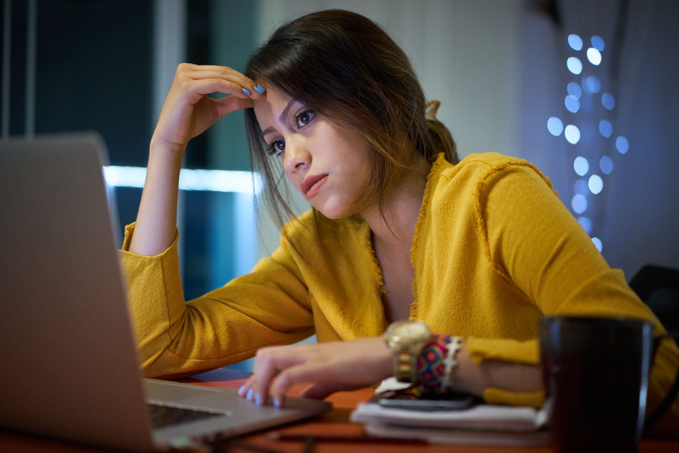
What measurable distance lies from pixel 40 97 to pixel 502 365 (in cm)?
305

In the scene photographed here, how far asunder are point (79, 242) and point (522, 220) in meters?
0.56

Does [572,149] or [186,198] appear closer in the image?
[572,149]

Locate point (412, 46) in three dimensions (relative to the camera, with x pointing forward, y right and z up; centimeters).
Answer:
(285, 34, 84)

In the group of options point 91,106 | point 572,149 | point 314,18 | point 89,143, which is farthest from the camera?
point 91,106

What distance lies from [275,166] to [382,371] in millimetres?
944

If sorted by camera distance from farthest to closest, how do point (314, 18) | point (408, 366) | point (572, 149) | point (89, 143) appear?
point (572, 149) → point (314, 18) → point (408, 366) → point (89, 143)

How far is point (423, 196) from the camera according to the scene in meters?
1.15

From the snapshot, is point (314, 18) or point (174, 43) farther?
point (174, 43)

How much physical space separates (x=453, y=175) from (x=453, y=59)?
1983 millimetres

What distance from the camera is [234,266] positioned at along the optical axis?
3.33 m

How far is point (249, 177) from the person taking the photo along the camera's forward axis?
11.0ft

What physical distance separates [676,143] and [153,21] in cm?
258

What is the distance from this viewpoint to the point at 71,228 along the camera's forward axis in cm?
50

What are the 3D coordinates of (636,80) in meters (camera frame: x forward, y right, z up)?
(2.43, 1.18, 0.58)

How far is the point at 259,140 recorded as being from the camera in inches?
52.9

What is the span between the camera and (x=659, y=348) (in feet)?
2.23

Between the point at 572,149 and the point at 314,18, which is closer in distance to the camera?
the point at 314,18

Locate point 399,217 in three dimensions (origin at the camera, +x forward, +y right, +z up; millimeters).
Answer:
(1200, 118, 17)

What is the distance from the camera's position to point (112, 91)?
3248 millimetres

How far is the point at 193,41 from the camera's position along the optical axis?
10.8 feet

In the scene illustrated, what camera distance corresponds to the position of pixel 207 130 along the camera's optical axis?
334 cm

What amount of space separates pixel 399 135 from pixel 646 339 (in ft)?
2.32
